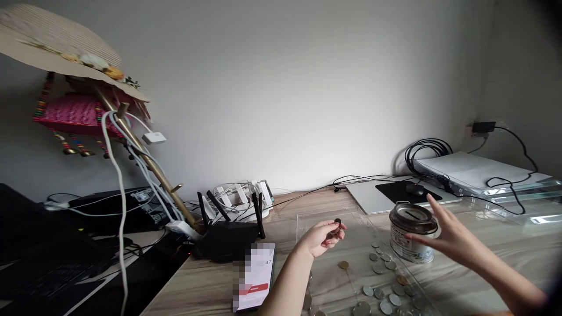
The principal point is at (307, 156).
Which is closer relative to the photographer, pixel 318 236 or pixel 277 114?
pixel 318 236

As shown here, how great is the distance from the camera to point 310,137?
0.750 meters

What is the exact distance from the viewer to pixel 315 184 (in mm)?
774

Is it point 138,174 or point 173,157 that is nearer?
point 138,174

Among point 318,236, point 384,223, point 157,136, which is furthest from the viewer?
point 157,136

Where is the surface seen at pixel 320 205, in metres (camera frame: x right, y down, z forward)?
(0.056, 0.285, 0.613)

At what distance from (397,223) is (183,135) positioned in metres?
1.157

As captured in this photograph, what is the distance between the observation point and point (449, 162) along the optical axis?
71.4 cm

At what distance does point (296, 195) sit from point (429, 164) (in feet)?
2.396

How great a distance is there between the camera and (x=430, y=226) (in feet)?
0.978

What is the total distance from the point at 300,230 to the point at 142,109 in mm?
885

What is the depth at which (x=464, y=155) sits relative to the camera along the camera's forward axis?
0.748 m

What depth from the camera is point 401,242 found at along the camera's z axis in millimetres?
336

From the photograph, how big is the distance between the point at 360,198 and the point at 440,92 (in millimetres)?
779

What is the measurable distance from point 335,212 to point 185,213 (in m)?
0.689

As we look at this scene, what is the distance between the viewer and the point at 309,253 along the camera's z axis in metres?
0.298

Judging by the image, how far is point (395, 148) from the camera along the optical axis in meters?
0.768

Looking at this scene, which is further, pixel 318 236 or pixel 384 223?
pixel 384 223

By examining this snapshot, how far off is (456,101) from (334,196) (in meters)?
0.851

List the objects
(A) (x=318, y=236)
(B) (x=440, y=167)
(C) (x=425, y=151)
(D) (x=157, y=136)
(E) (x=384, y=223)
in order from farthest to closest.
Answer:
(C) (x=425, y=151) → (B) (x=440, y=167) → (D) (x=157, y=136) → (E) (x=384, y=223) → (A) (x=318, y=236)

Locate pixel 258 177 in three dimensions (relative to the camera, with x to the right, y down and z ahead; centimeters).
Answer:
(-29.6, 16.2, 83.0)

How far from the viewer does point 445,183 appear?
0.598 m

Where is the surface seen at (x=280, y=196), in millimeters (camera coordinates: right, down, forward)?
(-154, 290, 772)
